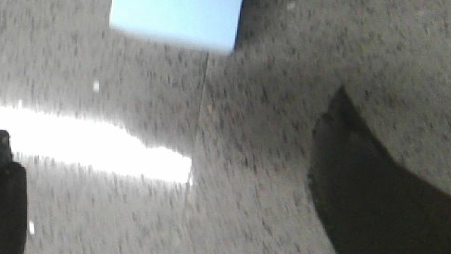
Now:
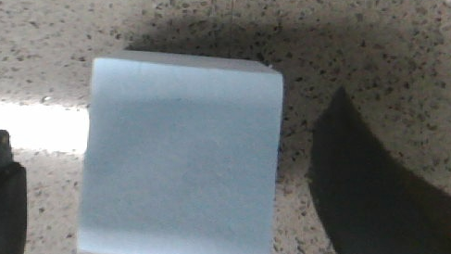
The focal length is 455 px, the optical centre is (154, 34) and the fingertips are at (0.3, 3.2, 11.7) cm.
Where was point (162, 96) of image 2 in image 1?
out of view
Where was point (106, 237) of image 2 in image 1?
[129, 18]
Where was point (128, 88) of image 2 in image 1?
out of view
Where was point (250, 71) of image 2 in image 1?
out of view
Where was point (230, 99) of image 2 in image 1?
out of view
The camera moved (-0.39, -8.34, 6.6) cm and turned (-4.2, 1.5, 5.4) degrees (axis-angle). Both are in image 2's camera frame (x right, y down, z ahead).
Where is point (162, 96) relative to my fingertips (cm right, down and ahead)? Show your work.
Match in image 1: out of view, so can't triangulate
Depth by eye ≈ 13.9 cm
Right of the camera = (x − centre x) × depth / focal length = (162 − 154) × 13.9 / 455 = 0.2 cm
Down from the camera = (y − centre y) × depth / focal length = (96 − 34) × 13.9 / 455 = 1.9 cm
From the fingertips = (right, down, depth) − fingertips = (0.2, 1.9, 13.9) − (0.3, 3.2, 11.7) = (-0.1, -1.3, 2.2) cm
Between the fingers? no
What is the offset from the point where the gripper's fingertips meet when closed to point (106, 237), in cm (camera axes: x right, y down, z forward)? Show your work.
Match in image 1: (129, 18)
Lens distortion: small
Corrected for the turn = (129, 18) rotated by (4.2, -1.5, -5.4) degrees = (114, -13)
Disparity in y = -13 − 237 = -250 px
Pixels from centre = -13 − 34 = -47 px
Depth = (focal length × move down − pixels from centre × move ahead) / disparity = (455 × (-8.34) − (-47) × 6.6) / (-250) = (-3794.7 − (-310.2)) / (-250) = -3484.5 / (-250) = 13.9 cm
Right of the camera = (x − centre x) × depth / focal length = (106 − 154) × 13.9 / 455 = -1.5 cm
Down from the camera = (y − centre y) × depth / focal length = (237 − 34) × 13.9 / 455 = 6.2 cm
From the fingertips = (right, down, depth) − fingertips = (-1.5, 6.2, 13.9) − (0.3, 3.2, 11.7) = (-1.8, 3.0, 2.2) cm
Between the fingers? no
